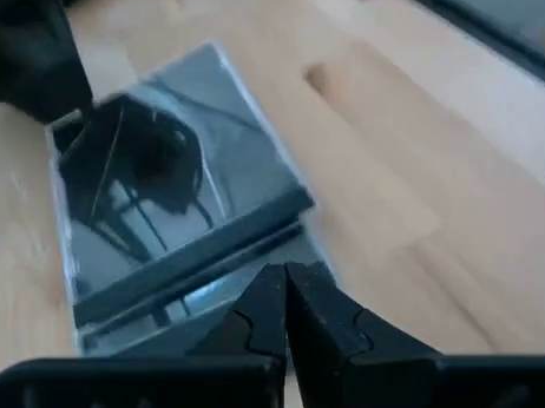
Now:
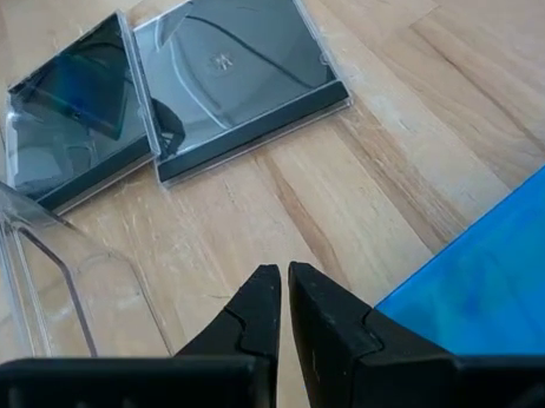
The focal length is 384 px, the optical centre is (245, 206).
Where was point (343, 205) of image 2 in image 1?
out of view
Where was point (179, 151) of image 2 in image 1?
hidden
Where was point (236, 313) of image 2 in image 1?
on the gripper
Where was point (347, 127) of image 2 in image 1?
hidden
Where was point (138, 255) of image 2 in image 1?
out of view
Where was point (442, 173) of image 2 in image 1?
out of view
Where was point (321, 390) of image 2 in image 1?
on the gripper
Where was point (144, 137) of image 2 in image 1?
hidden
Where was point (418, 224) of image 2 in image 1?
out of view
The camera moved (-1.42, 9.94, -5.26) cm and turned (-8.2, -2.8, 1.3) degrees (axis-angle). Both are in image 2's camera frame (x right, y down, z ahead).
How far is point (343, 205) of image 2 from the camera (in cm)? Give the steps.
In image 1: out of view, so can't triangulate
Estimated depth ≈ 20.2 cm
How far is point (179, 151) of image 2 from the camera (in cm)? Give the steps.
In image 1: hidden, so can't triangulate
Estimated depth ≈ 24.7 cm
